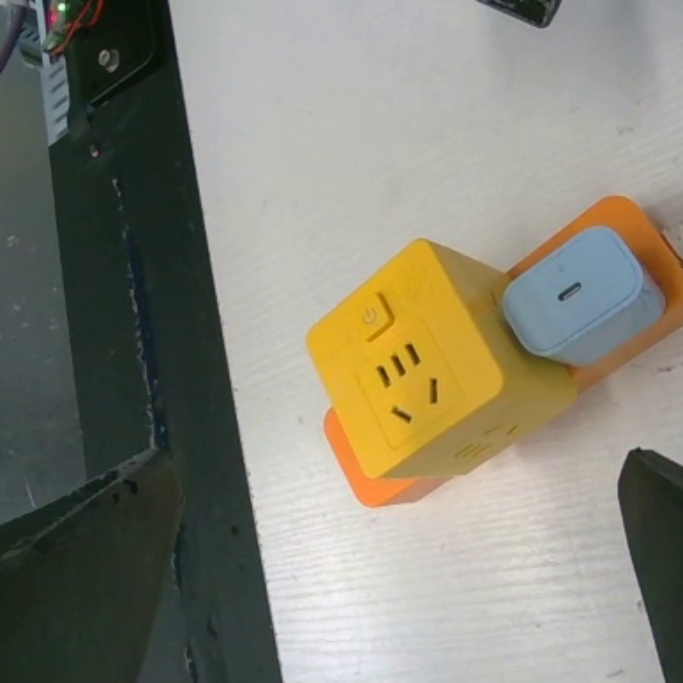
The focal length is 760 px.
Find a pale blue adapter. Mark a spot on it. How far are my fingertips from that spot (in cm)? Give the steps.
Where the fingertips would meet: at (400, 468), depth ≈ 14.9 cm
Pale blue adapter: at (585, 299), depth ≈ 23.0 cm
Ahead = object depth - fingertip depth = 23.0 - 14.9 = 8.1 cm
Right of the fingertips ≈ 5.5 cm
Down from the fingertips ≈ -4.1 cm
Straight-line distance = √(ahead² + right² + down²) = √(8.1² + 5.5² + (-4.1)²) = 10.6 cm
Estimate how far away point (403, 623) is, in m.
0.339
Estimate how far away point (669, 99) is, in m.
0.292
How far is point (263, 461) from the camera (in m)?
0.387
